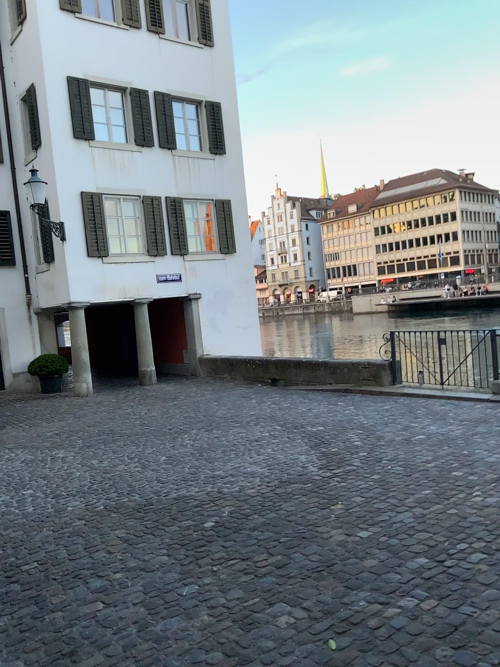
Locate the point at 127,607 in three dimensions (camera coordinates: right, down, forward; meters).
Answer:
(-0.65, 1.51, 2.98)

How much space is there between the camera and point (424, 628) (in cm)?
254

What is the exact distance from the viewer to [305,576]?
3.13m

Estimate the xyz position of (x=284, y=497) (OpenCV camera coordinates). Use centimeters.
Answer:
(28, 139, 449)

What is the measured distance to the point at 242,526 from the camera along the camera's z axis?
3965 millimetres

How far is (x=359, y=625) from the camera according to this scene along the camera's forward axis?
2602 millimetres

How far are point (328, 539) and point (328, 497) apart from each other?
806mm

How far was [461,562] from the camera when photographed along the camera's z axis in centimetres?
311

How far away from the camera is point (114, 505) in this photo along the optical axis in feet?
15.3

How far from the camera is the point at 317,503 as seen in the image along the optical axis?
431cm

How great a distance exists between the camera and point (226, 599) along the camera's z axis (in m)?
2.95

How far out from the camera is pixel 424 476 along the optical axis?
4.68 meters

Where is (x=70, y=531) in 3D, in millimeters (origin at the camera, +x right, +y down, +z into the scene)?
(-1348, 1550, 4176)

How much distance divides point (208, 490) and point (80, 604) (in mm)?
1878
